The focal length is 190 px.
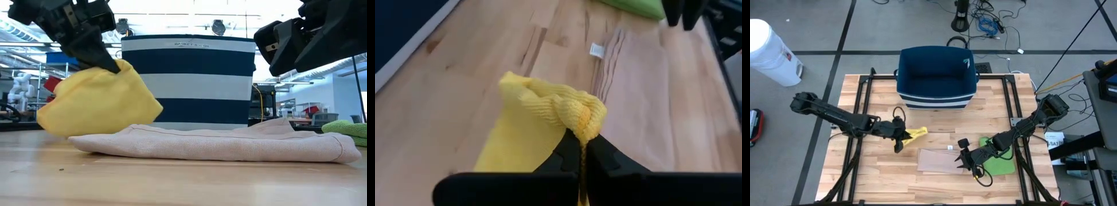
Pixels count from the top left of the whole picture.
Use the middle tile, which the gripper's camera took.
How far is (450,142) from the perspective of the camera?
0.205 m

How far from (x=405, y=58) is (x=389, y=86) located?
1.63 inches

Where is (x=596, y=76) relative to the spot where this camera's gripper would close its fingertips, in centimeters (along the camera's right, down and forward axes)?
(5.2, -6.7, 20.5)

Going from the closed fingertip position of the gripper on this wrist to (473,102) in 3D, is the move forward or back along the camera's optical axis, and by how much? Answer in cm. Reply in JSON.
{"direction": "forward", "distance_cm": 12.6}

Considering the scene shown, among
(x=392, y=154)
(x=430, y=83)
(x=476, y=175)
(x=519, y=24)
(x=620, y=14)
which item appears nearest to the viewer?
(x=476, y=175)

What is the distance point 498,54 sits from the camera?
0.285 m

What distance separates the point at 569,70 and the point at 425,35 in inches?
8.44

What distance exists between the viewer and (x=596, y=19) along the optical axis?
405 mm

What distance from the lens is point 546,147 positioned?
12.0cm

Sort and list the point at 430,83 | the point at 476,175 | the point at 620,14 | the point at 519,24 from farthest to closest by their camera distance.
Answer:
the point at 620,14 > the point at 519,24 > the point at 430,83 > the point at 476,175

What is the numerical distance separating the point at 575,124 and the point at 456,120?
0.182 meters

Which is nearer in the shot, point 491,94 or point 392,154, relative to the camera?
point 392,154

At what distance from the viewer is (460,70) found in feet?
0.833

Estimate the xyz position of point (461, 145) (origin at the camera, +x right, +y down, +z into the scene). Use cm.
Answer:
(-11.0, 4.5, 20.7)

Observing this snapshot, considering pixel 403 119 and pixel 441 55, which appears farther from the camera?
pixel 441 55

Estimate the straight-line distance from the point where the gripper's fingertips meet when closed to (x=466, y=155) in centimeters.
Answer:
15.0

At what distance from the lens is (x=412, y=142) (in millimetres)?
194

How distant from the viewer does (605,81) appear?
305 millimetres

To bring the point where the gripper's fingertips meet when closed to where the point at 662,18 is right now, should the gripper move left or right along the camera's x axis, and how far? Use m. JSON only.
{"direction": "right", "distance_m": 0.226}

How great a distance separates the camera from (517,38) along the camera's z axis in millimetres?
312

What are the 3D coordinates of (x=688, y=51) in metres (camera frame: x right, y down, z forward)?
(0.303, -0.126, 0.434)

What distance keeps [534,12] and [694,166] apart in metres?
0.378

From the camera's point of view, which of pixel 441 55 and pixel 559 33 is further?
pixel 559 33

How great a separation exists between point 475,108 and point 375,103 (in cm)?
10.2

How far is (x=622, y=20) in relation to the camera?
1.410 ft

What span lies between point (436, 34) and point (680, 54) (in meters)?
0.483

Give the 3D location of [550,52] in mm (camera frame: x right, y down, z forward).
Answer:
(-17, -89, 318)
